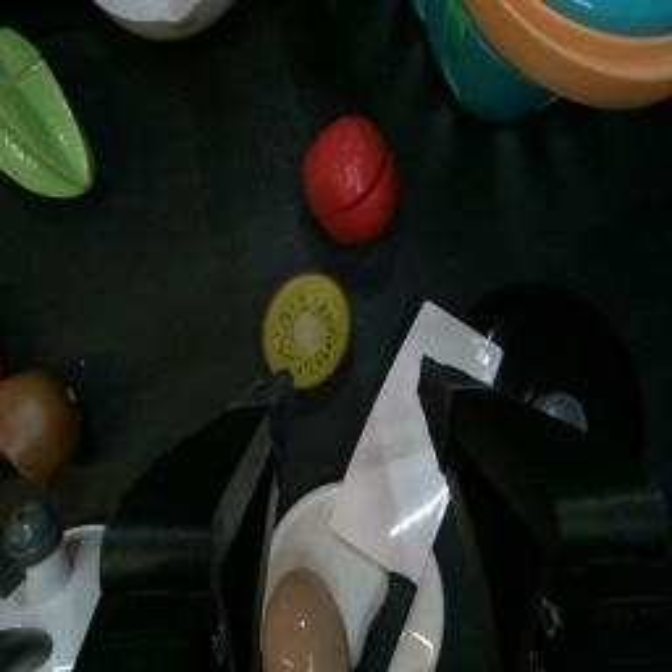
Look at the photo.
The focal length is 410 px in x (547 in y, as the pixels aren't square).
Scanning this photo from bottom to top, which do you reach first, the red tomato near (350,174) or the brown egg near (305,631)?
the brown egg

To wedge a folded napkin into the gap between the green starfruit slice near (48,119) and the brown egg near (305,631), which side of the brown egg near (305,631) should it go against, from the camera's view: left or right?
left

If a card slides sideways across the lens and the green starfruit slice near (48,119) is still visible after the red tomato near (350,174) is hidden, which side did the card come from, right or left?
right

